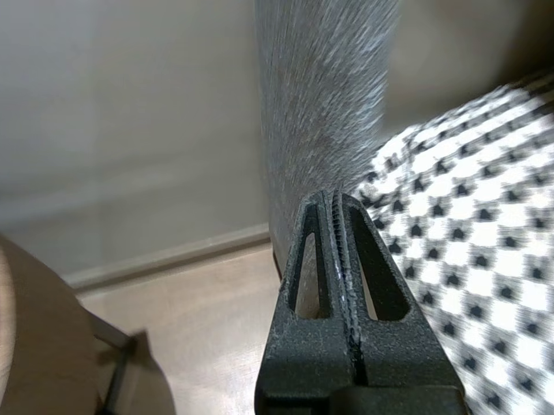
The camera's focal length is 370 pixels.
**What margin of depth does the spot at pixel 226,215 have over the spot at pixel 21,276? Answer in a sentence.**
It's 40.7 cm deeper.

